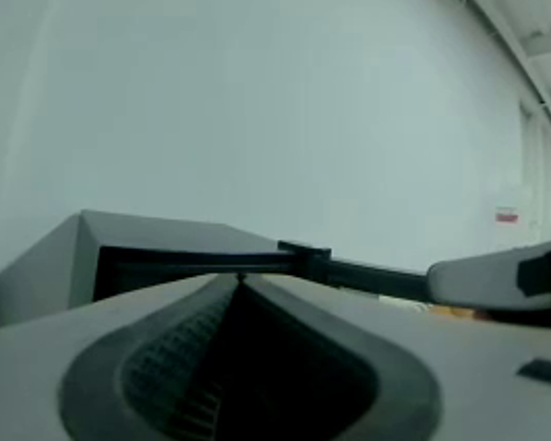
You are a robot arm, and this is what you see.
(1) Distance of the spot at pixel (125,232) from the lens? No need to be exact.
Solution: 20 in
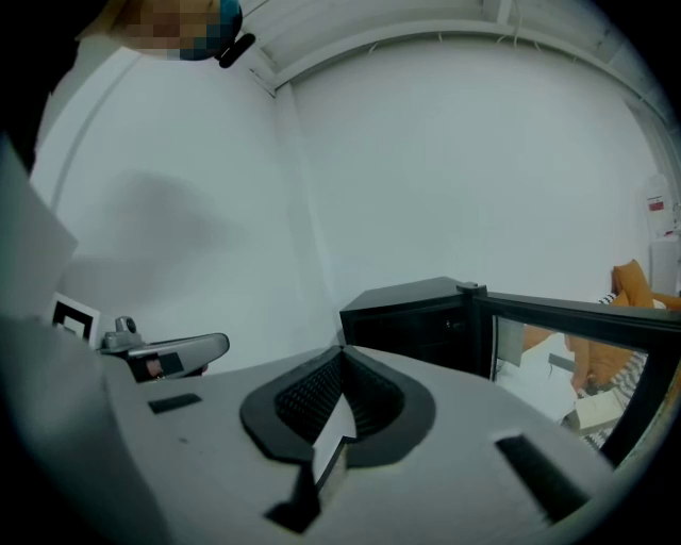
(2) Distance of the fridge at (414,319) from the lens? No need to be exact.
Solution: 17 in
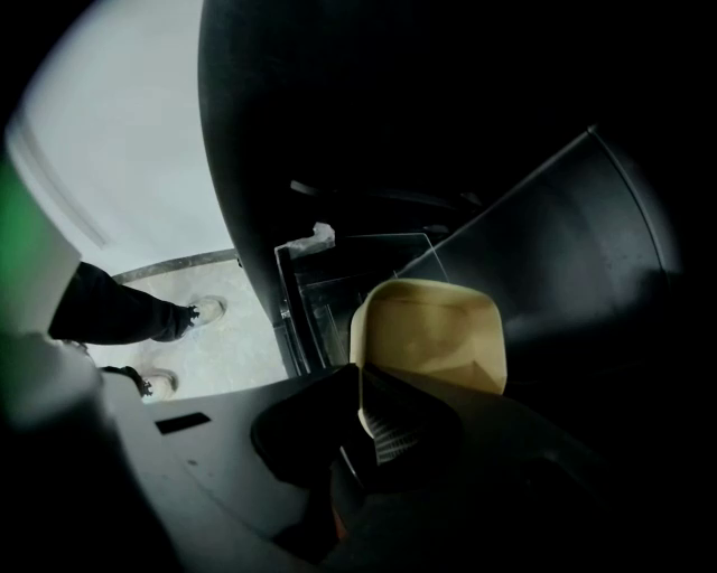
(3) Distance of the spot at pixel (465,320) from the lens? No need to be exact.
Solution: 6 in
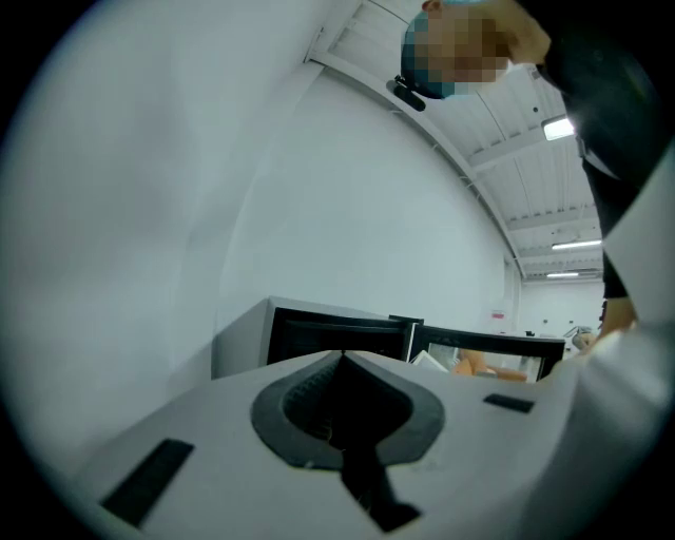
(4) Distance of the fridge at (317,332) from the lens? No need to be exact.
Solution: 12 in
